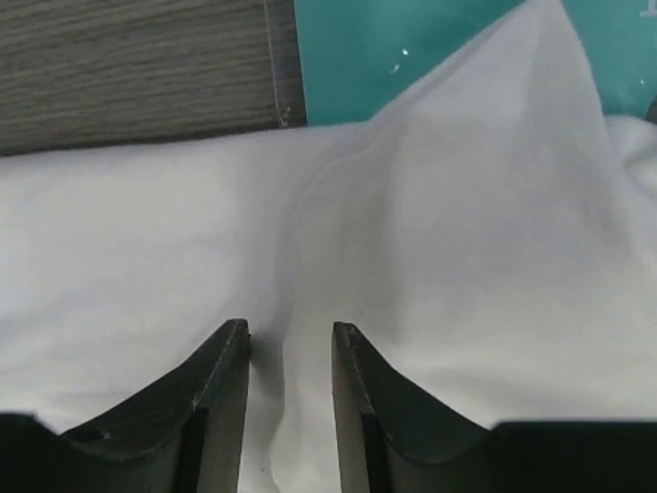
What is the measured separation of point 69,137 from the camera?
17.1 centimetres

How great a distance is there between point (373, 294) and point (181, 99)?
77 mm

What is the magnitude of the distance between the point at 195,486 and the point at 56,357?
0.477ft

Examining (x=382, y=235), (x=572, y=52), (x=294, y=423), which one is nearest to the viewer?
(x=572, y=52)

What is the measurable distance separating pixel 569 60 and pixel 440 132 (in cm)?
3.2

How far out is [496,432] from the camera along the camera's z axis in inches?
1.43

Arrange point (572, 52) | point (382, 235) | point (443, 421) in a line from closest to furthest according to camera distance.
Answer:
point (443, 421) < point (572, 52) < point (382, 235)

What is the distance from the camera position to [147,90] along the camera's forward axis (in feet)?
0.531

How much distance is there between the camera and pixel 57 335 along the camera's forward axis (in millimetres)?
192

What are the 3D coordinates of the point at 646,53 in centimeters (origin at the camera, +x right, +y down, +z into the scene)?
(7.5, -4.5, 13.9)

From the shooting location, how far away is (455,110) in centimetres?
14.2

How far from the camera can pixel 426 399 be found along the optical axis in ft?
0.300

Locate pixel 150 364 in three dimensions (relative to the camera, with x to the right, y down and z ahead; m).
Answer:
(-0.060, 0.040, 0.189)

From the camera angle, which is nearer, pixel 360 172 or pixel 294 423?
pixel 360 172

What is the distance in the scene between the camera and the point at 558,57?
0.135 metres

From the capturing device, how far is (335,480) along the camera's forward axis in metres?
0.178

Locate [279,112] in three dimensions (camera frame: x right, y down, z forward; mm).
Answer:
(-14, -37, 158)

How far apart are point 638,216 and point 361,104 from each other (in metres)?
0.072

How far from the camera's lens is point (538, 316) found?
0.150 meters

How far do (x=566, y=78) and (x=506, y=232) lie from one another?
38 mm

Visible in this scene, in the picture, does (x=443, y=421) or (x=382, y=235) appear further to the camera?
(x=382, y=235)

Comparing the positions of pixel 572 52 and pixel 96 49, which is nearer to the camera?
pixel 572 52

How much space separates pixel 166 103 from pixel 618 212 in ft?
0.397
